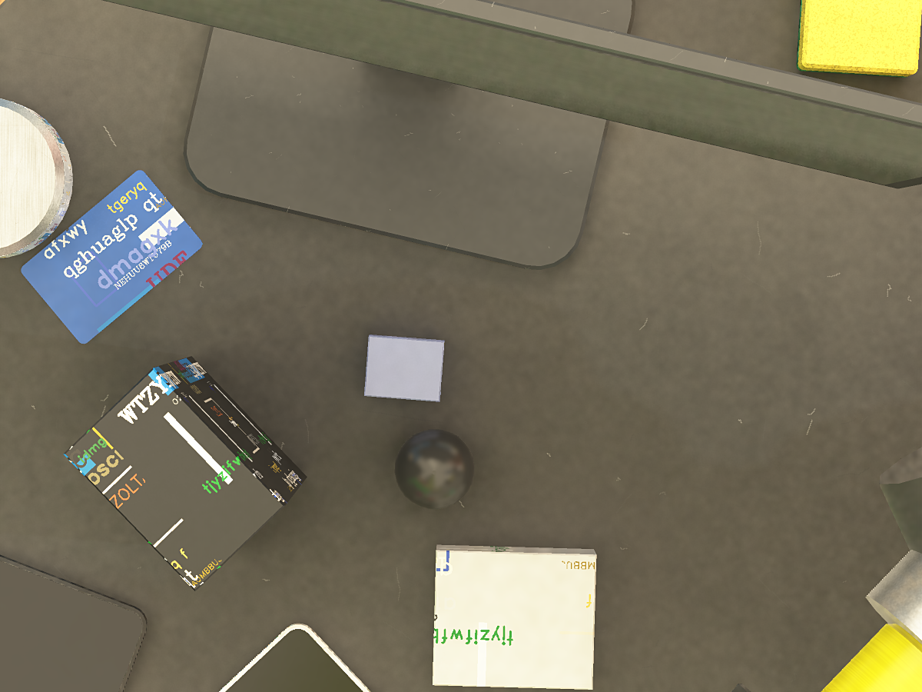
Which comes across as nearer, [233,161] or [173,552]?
[173,552]

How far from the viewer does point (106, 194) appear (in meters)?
1.270

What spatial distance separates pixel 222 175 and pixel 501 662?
0.983ft

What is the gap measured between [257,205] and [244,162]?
0.026 meters

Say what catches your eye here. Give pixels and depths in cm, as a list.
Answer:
- block (404, 367): 125.1 cm
- box (514, 617): 125.0 cm

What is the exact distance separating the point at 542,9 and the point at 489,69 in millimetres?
222

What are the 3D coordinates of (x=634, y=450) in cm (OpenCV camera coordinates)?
(9.4, 5.7, 127.4)

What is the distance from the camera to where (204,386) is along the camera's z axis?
121.7 centimetres

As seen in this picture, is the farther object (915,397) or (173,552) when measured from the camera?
(915,397)

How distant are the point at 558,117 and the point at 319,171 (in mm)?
132

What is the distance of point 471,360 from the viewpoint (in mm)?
1272

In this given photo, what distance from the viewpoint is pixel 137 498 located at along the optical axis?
1.116 meters

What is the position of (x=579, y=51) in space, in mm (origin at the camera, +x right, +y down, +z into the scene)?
(44, -110, 879)

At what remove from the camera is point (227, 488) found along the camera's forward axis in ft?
3.660

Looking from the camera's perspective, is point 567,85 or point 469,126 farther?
point 469,126

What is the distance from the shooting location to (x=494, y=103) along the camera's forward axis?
1.258m

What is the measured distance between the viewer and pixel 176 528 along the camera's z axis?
43.94 inches

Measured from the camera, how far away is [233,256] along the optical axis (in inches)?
50.03
